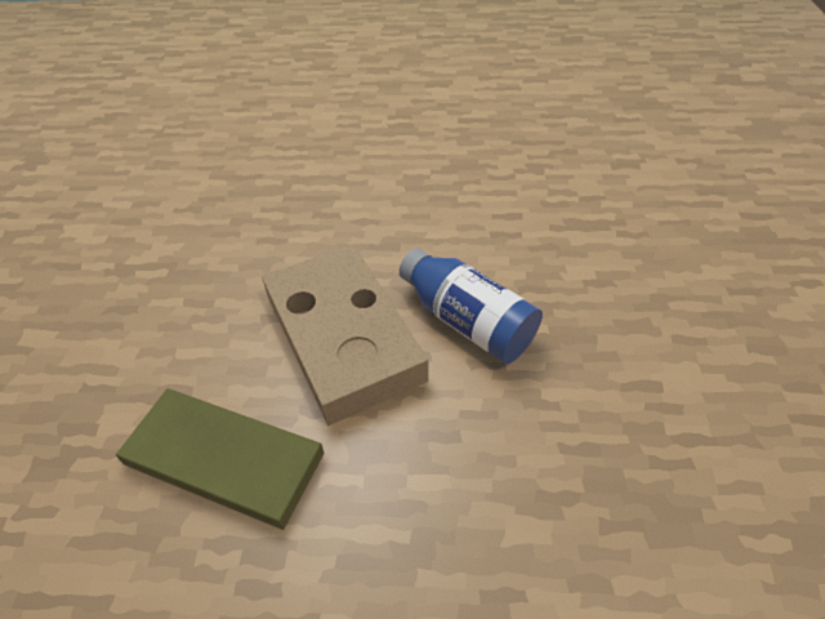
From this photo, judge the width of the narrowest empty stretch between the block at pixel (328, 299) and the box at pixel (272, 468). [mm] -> About 21 millimetres
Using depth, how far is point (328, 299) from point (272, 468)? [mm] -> About 143 millimetres
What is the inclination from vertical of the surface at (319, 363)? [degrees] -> About 90 deg
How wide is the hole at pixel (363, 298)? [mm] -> About 21 millimetres
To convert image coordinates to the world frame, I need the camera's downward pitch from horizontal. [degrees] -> About 49 deg
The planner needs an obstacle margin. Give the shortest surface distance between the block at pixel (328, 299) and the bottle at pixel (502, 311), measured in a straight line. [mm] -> About 21 millimetres
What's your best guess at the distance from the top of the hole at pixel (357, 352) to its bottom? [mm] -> About 3 millimetres
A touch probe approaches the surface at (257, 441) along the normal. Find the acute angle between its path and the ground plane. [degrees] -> About 90 deg
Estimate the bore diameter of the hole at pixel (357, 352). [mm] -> About 30 millimetres
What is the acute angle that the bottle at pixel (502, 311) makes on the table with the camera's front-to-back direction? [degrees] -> About 45 deg
